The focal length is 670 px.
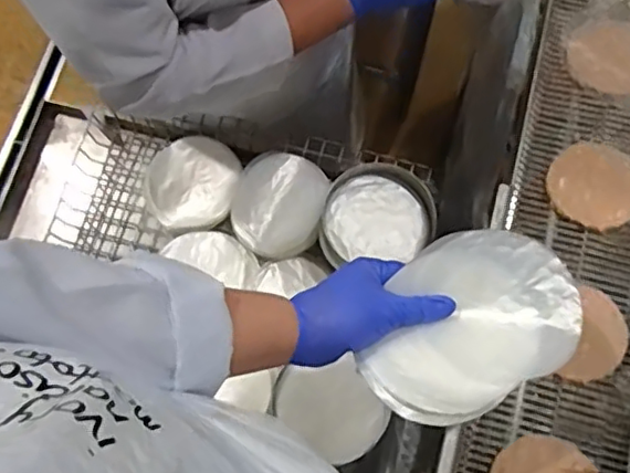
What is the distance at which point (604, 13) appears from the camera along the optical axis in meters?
0.693

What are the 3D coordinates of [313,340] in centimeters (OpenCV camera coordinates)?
(-0.1, 7.6, 48.8)

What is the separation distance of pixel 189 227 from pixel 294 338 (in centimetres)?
49.9

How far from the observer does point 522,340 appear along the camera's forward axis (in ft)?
1.671

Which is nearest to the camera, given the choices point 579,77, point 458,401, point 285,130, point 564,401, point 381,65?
point 458,401

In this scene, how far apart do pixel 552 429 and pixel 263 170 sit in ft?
1.708

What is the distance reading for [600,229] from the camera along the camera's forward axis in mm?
614

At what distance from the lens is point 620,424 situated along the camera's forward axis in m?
0.565

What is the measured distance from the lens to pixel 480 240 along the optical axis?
529 mm

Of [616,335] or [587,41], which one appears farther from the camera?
[587,41]

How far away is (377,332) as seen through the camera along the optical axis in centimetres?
51.5

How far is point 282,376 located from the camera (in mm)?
805

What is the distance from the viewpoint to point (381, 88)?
5.626ft

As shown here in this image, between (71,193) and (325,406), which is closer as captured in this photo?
(325,406)

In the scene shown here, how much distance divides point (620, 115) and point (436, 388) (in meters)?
0.346

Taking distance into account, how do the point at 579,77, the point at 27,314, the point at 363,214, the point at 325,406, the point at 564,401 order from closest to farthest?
the point at 27,314 < the point at 564,401 < the point at 579,77 < the point at 325,406 < the point at 363,214

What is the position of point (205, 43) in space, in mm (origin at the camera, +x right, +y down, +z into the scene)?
(-111, -195, 680)

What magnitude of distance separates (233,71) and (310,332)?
32.2 centimetres

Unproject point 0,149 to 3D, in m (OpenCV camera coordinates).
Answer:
(-0.837, -0.231, 1.795)

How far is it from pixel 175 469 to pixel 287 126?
82.7cm

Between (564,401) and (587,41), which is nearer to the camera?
(564,401)

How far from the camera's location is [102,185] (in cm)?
98.6

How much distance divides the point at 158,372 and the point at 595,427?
370 mm
